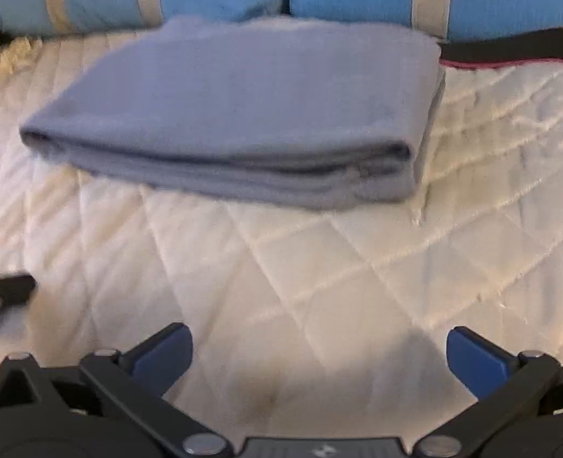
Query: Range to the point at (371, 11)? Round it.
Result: About 40 cm
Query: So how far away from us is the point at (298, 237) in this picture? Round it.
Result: About 20 cm
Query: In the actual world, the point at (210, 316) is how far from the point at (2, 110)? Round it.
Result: About 45 cm
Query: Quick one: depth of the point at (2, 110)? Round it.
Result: About 41 cm
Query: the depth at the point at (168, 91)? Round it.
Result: About 26 cm
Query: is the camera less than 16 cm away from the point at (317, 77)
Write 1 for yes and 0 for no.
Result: 0
